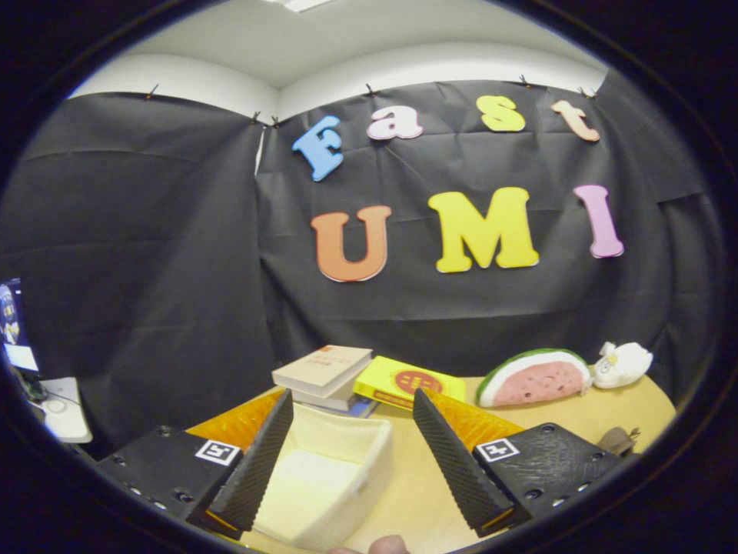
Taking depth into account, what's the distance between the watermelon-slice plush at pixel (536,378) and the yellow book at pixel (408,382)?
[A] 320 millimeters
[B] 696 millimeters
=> A
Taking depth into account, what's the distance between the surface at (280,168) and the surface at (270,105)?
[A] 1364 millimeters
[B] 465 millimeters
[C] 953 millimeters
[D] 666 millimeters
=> D
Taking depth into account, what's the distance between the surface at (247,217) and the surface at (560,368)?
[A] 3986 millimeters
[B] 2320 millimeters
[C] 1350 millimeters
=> C
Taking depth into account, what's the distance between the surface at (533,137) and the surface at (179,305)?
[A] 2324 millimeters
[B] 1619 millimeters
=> B
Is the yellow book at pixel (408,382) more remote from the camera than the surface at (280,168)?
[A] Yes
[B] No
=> B
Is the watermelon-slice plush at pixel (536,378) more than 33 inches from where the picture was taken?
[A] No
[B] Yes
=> A
